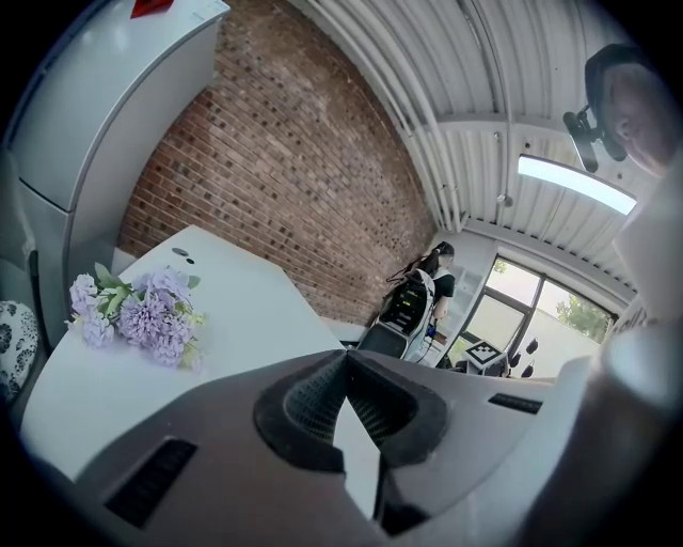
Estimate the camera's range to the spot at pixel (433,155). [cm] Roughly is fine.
154 cm.
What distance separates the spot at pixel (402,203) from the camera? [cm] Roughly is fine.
190 cm.
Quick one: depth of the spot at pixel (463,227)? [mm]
2474 mm.
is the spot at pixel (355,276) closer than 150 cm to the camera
No.
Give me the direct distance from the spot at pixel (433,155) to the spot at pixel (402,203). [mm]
711 mm.
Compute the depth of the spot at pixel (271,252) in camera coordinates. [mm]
1176 mm.
